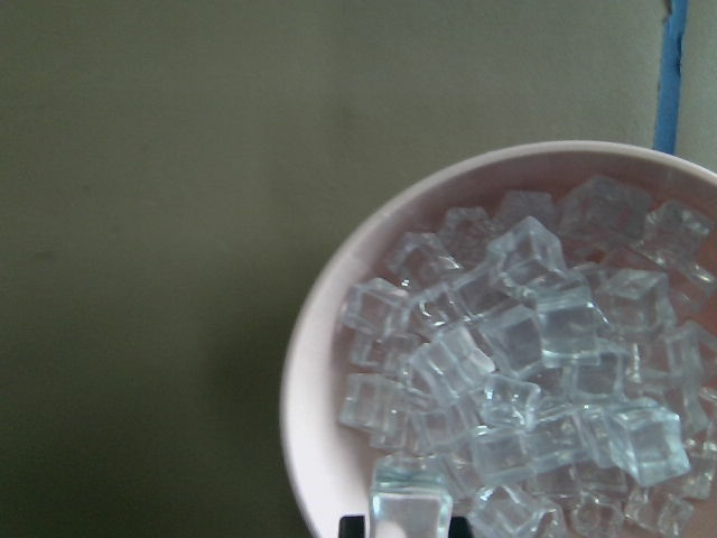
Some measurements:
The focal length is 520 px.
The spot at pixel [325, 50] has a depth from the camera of 269mm.
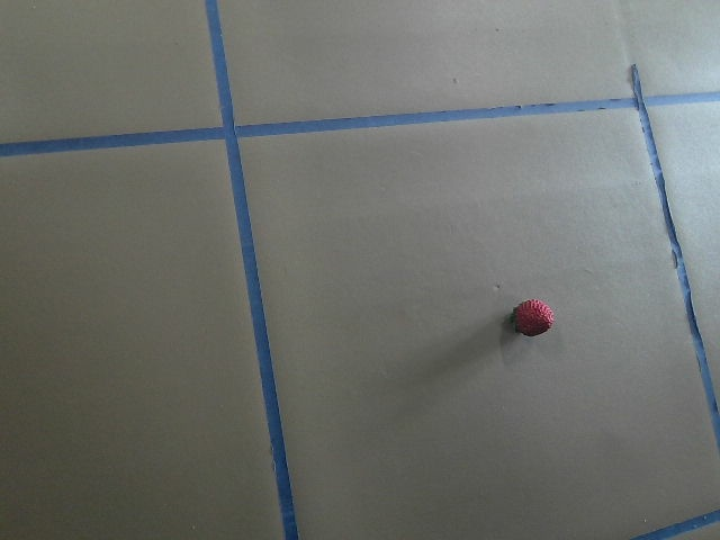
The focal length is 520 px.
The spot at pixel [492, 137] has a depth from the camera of 476mm.
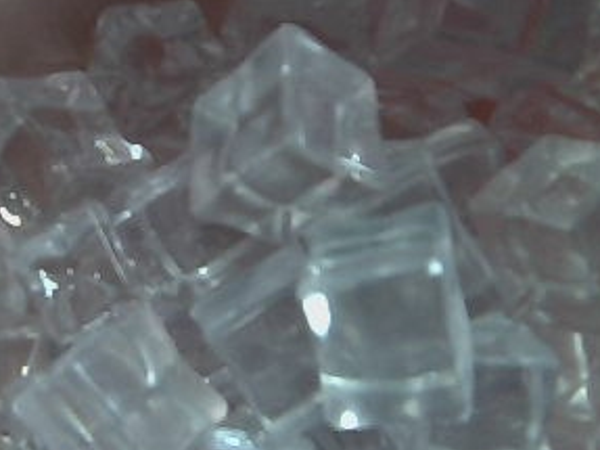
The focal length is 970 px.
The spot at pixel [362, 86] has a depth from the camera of 146mm.
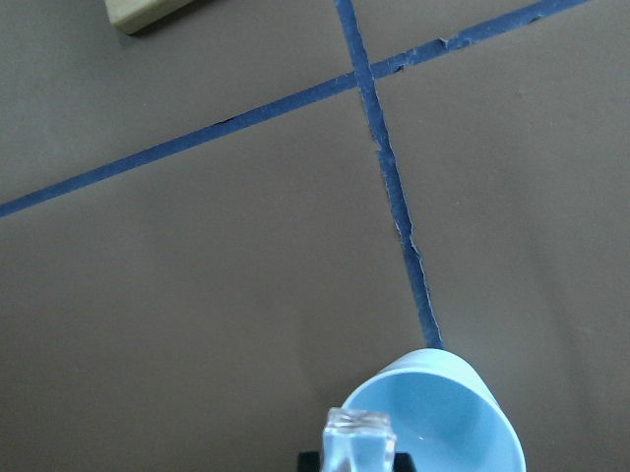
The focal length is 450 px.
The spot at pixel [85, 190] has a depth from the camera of 338mm.
